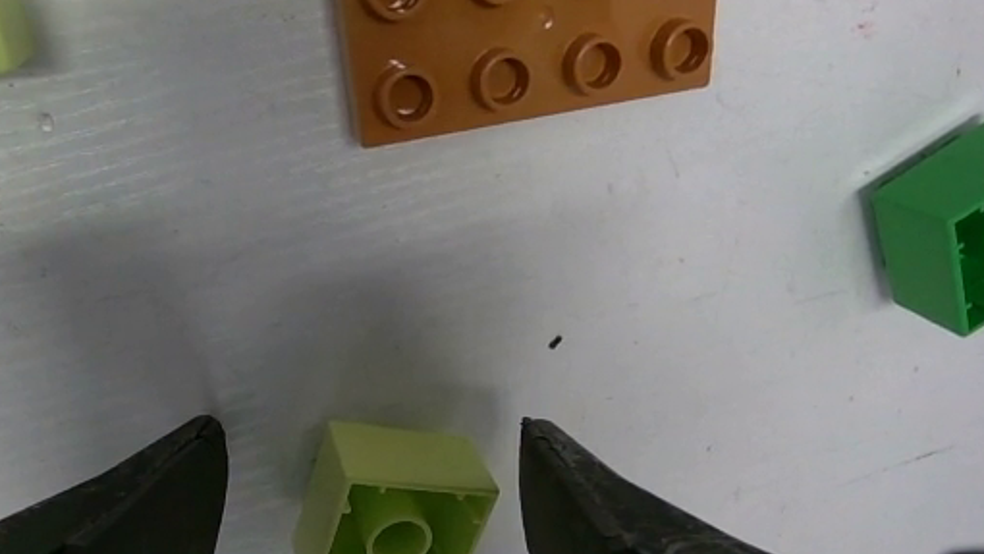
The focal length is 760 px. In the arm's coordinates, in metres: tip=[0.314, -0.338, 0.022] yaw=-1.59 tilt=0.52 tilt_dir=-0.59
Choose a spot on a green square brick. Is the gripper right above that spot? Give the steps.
Green square brick: pixel (954, 217)
Where the gripper would land: (369, 436)
Gap right in the image: about 0.110 m
Gap up in the image: about 0.040 m
Image right, in the arm's axes = (cos(yaw), sin(yaw)) = (cos(-1.59), sin(-1.59)) = (-0.019, -1.000)
Image up, in the arm's axes = (-sin(yaw), cos(yaw)) = (1.000, -0.019)
Move = gap right * image right + gap up * image up = 0.110 * (-0.019, -1.000) + 0.040 * (1.000, -0.019) = (0.038, -0.111) m
Goal = tip + move = (0.314, -0.338) + (0.038, -0.111) = (0.352, -0.449) m
Distance to move = sqrt(0.038^2 + (-0.111)^2) = 0.117 m
Lined up (within 0.02 m)? 0.117 >= 0.02, so no
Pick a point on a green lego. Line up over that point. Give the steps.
Green lego: pixel (400, 502)
Where the gripper would land: (369, 436)
Gap right in the image: about 0.003 m
Gap up in the image: about -0.011 m
Image right, in the arm's axes = (cos(yaw), sin(yaw)) = (cos(-1.59), sin(-1.59)) = (-0.019, -1.000)
Image up, in the arm's axes = (-sin(yaw), cos(yaw)) = (1.000, -0.019)
Move = gap right * image right + gap up * image up = 0.003 * (-0.019, -1.000) + (-0.011) * (1.000, -0.019) = (-0.011, -0.003) m
Goal = tip + move = (0.314, -0.338) + (-0.011, -0.003) = (0.303, -0.341) m
Distance to move = sqrt((-0.011)^2 + (-0.003)^2) = 0.011 m
Lined up before the move (within 0.02 m)? 0.011 < 0.02, so yes
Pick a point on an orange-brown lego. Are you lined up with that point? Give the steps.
Orange-brown lego: pixel (541, 10)
Where the gripper would land: (369, 436)
Gap right in the image: about 0.029 m
Gap up in the image: about 0.077 m
Image right, in the arm's axes = (cos(yaw), sin(yaw)) = (cos(-1.59), sin(-1.59)) = (-0.019, -1.000)
Image up, in the arm's axes = (-sin(yaw), cos(yaw)) = (1.000, -0.019)
Move = gap right * image right + gap up * image up = 0.029 * (-0.019, -1.000) + 0.077 * (1.000, -0.019) = (0.076, -0.030) m
Goal = tip + move = (0.314, -0.338) + (0.076, -0.030) = (0.390, -0.368) m
Distance to move = sqrt(0.076^2 + (-0.030)^2) = 0.082 m
Lined up (within 0.02 m)? 0.082 >= 0.02, so no
